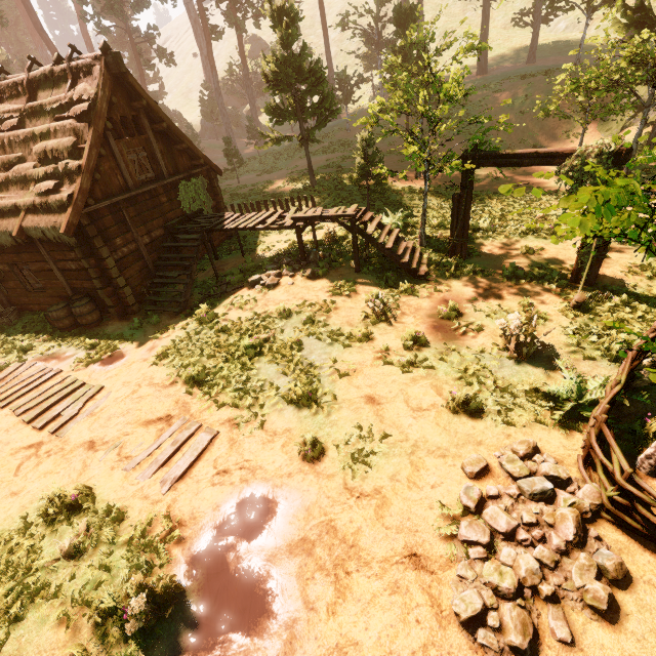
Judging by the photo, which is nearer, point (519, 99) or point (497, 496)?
point (497, 496)

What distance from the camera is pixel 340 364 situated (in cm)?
808

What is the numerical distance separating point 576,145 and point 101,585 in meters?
33.5

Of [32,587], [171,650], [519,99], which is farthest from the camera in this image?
[519,99]

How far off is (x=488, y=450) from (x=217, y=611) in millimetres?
4742

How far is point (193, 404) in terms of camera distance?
24.8 feet

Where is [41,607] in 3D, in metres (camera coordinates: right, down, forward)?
(-3.96, 3.86, 4.54)

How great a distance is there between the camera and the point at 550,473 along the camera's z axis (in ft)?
16.4

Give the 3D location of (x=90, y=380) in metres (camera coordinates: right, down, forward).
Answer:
(-6.62, 1.47, 9.15)

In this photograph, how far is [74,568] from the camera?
15.7 ft

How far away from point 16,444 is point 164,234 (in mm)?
9154

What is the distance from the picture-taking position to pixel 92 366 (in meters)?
9.72

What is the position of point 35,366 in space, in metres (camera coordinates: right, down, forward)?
(-9.07, 1.19, 10.16)

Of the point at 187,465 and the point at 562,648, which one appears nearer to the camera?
the point at 562,648

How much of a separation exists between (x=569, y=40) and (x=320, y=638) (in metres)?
53.7

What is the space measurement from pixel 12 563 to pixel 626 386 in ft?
35.2

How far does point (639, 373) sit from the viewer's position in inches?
261

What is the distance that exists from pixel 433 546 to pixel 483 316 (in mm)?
6321

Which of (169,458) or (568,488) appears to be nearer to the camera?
(568,488)

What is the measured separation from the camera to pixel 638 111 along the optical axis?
22.4 meters

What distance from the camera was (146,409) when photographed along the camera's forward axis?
24.7 ft

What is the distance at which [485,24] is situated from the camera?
1225 inches

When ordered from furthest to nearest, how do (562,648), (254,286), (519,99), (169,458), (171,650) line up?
(519,99), (254,286), (169,458), (171,650), (562,648)
